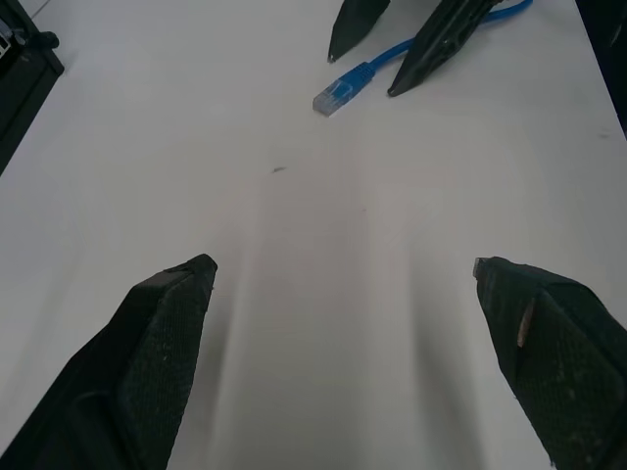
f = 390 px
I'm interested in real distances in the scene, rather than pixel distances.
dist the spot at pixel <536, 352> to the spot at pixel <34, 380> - 16.9 centimeters
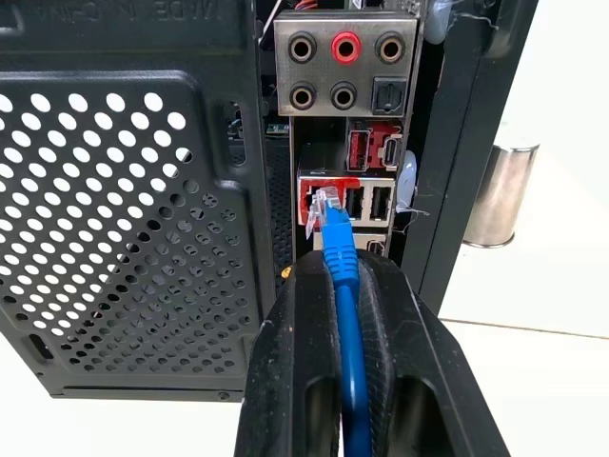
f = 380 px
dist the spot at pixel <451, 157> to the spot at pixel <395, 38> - 3.9 centimeters
